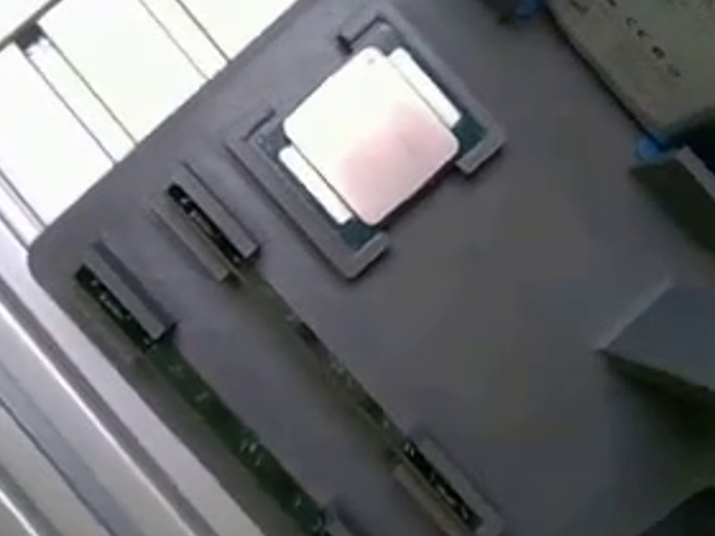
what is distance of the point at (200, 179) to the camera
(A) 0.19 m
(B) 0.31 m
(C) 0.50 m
(B)
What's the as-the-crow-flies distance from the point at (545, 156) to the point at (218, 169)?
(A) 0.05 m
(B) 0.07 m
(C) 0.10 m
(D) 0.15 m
(C)
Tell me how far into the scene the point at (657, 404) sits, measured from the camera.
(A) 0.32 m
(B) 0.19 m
(A)
